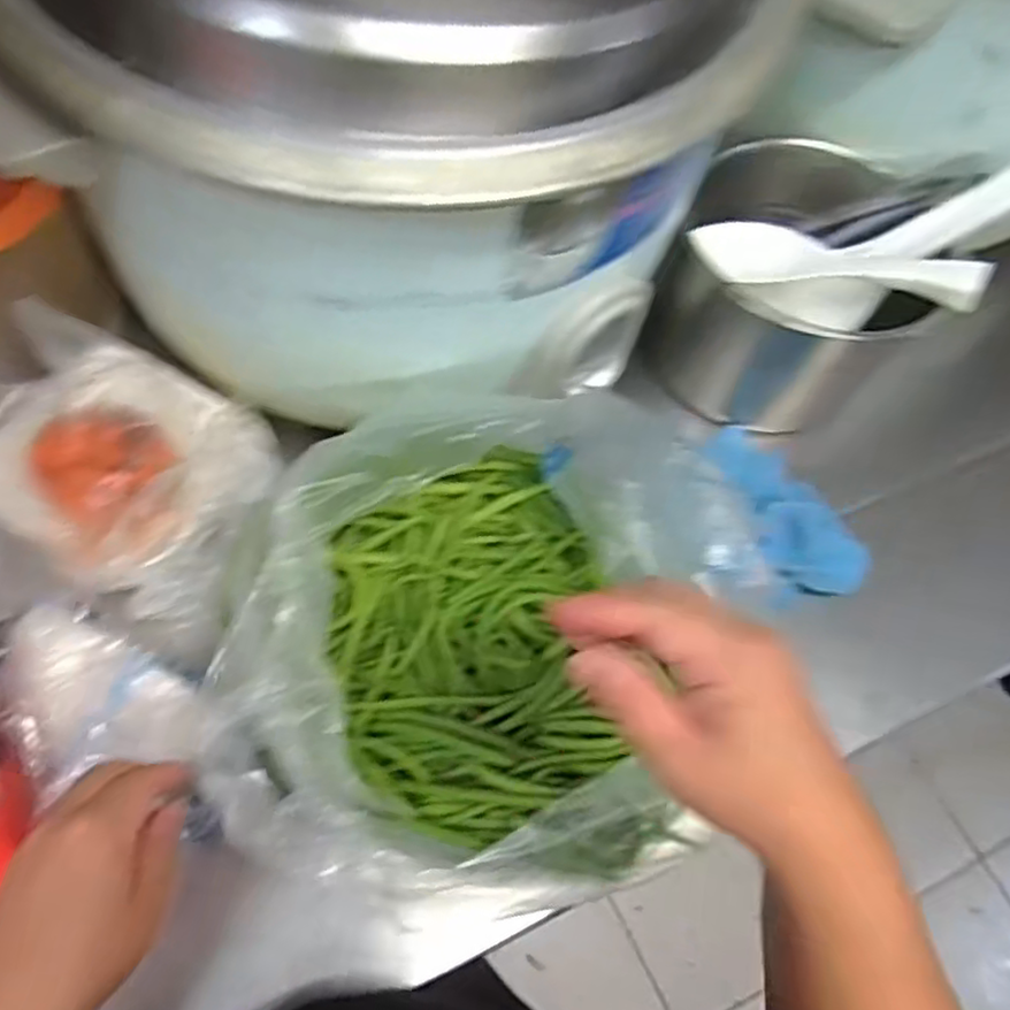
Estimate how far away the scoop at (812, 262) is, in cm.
53.2
